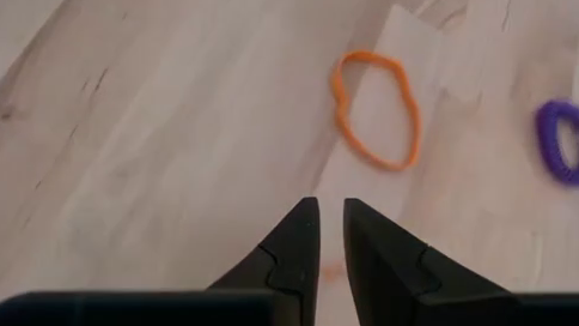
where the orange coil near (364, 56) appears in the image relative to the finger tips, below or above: Above.
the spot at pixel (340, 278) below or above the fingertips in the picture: Below.
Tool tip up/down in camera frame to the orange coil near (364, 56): Up.
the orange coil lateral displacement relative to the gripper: 1.0 in right.
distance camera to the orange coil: 8.2 in.
